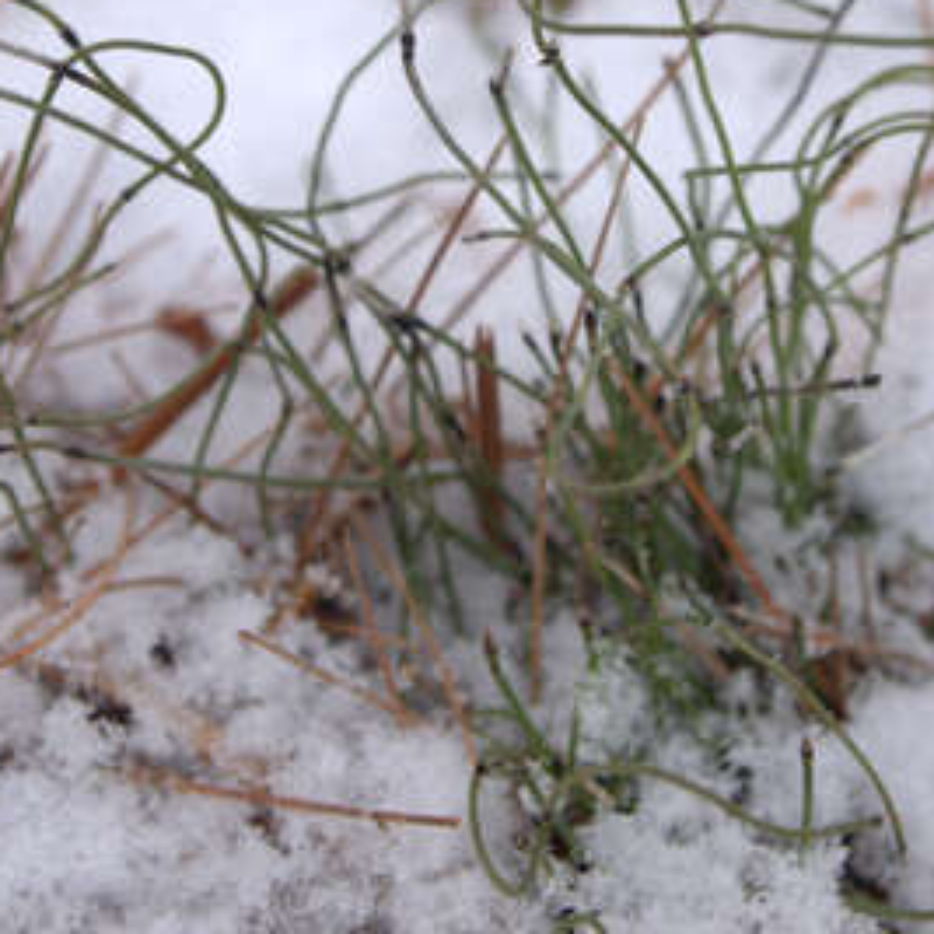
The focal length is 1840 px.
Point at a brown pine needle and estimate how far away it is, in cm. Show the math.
Pixel: (292, 802)
Endpoints: (131, 771), (456, 827)
Span in pixels = sqrt((456 - 131)^2 + (827 - 771)^2) = 330 px
True span: about 3.9 cm
Depth = focal length * true span / span in pixels = 1840 * 3.9 / 330 = 21.7 cm
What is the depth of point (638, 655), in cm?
22.6
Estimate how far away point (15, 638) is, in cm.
22.5
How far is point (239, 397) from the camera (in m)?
0.250
